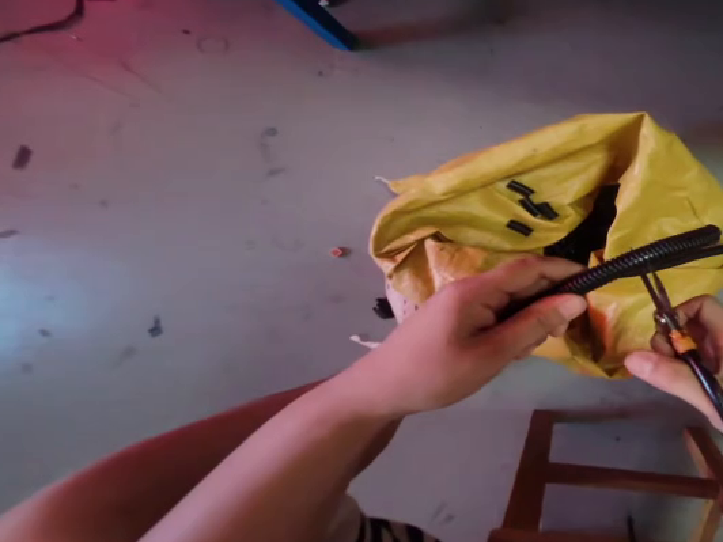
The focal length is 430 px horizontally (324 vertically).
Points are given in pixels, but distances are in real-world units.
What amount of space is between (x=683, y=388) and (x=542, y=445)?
0.47m

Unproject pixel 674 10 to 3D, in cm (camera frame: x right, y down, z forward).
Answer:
(43.2, -56.2, 53.1)

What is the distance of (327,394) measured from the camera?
9.95 inches

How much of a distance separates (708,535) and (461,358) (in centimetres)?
64.6

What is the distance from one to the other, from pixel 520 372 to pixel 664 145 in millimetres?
502

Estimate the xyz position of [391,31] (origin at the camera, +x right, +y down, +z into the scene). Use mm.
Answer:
(26, -491, 728)

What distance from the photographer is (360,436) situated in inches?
9.83

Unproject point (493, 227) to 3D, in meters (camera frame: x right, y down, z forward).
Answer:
(0.147, -0.073, 0.585)

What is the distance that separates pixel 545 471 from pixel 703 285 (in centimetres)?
36.5

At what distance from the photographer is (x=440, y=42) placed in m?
0.70

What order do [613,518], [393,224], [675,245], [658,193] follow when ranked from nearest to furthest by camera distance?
[675,245], [658,193], [393,224], [613,518]

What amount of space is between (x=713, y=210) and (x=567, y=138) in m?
0.25

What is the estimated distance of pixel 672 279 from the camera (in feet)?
1.51

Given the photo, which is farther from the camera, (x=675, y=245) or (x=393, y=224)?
(x=393, y=224)

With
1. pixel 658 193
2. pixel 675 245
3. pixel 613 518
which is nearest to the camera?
pixel 675 245

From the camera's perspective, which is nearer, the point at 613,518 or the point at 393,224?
the point at 393,224

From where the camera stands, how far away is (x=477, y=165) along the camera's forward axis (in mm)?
513

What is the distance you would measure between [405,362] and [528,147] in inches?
14.72

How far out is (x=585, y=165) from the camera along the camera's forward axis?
529 millimetres

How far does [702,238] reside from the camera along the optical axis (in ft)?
0.68

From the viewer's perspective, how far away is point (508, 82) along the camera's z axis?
2.154 ft

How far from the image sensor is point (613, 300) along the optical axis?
1.534ft
